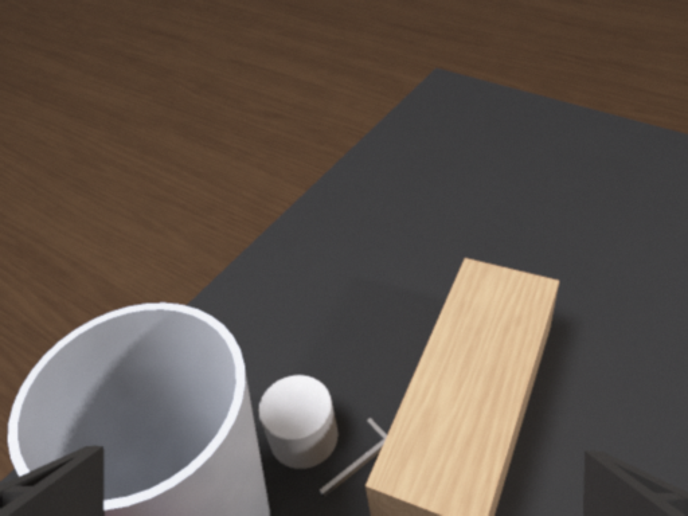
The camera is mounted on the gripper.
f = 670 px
Question: Need depth of the point at (274, 184) from the camera.
A: 1546mm B: 2290mm
Answer: A

Question: The point at (274, 184) from the hex key seen at (359, 461), distance?
A: 673mm B: 359mm C: 1262mm
Answer: C

Question: The hex key seen at (359, 461): less than 150mm from camera?
A: Yes B: No
Answer: B

Question: I need the actual distance from the block seen at (465, 398) to the cup seen at (148, 413), not the on-screen one.
A: 141mm B: 31mm C: 51mm D: 85mm
Answer: A

Question: Let me know the depth of the cylinder seen at (298, 421).
A: 313mm B: 68mm C: 145mm
Answer: A

Question: what is distance of the cup seen at (148, 413) to the camera
A: 864mm B: 291mm C: 502mm
Answer: B

Question: Give the depth of the block seen at (465, 398) relative to the camera.
A: 301mm B: 470mm
Answer: A

Question: How far are the cylinder seen at (298, 421) and the point at (280, 303) from each other?
A: 106mm B: 36mm C: 21mm D: 61mm
Answer: A

